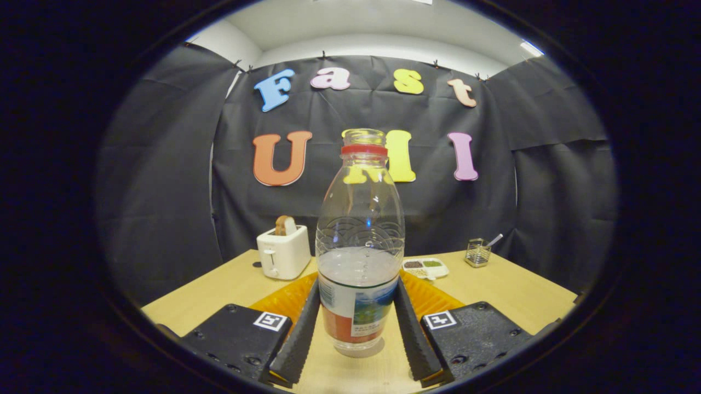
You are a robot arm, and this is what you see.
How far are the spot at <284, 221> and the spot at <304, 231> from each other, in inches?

3.6

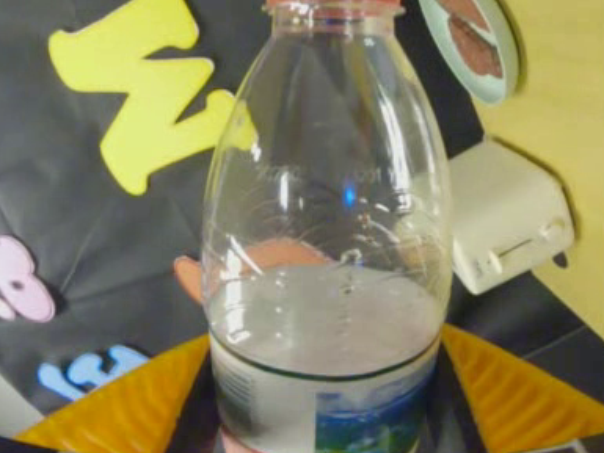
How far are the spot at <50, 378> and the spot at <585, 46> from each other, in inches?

56.0

